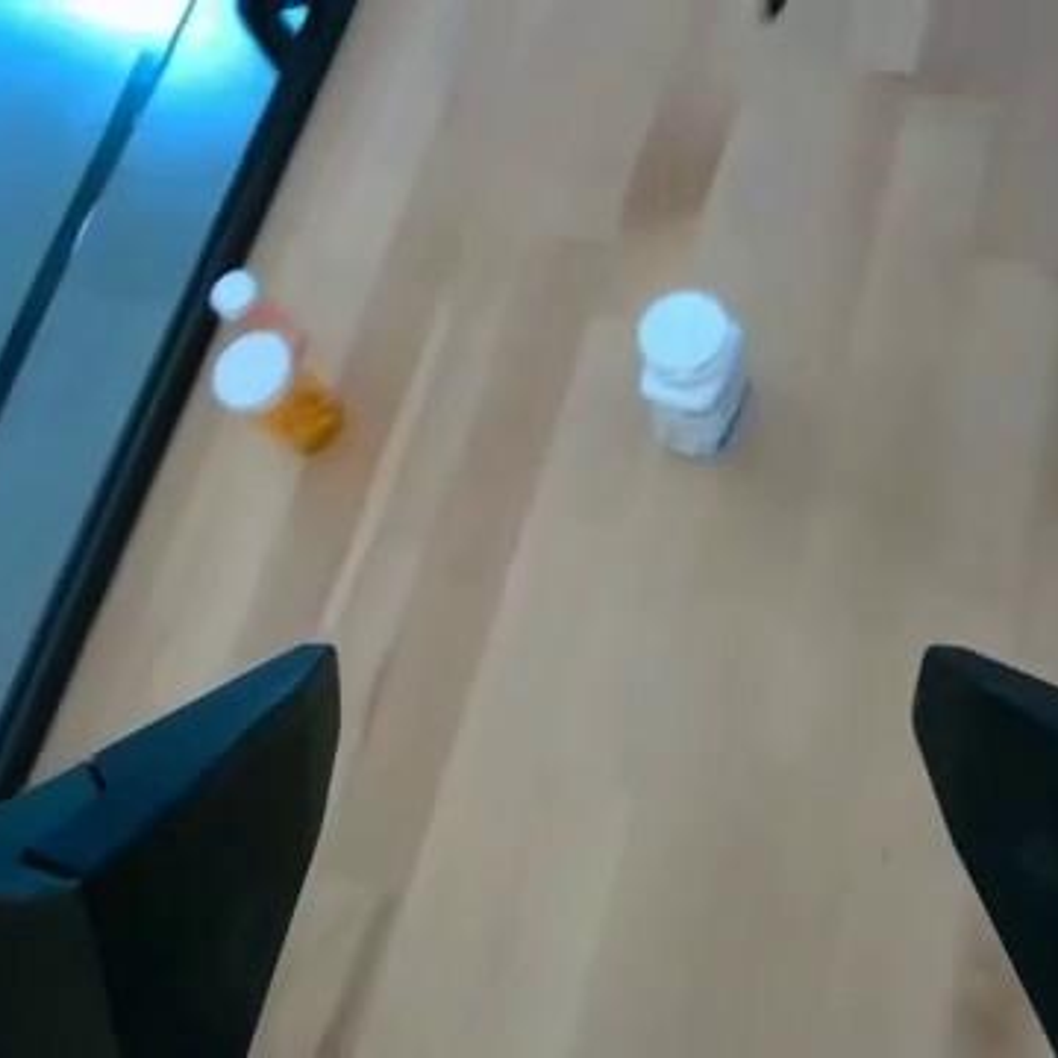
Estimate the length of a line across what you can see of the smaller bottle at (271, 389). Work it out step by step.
Actual size ≈ 7.7 cm
Opposite edges: (227, 345), (327, 445)
Size in pixels = sqrt((327 - 227)^2 + (445 - 345)^2) = 141 px
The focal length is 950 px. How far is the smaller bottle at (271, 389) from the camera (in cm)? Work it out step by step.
Distance = focal length * actual size / size in pixels = 950 * 7.7 / 141 = 51.9 cm
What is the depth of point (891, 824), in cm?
39.9
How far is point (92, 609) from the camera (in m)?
0.55
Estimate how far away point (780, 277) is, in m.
0.50
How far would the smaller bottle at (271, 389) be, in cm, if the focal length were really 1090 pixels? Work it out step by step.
Distance = focal length * actual size / size in pixels = 1090 * 7.7 / 141 = 59.5 cm
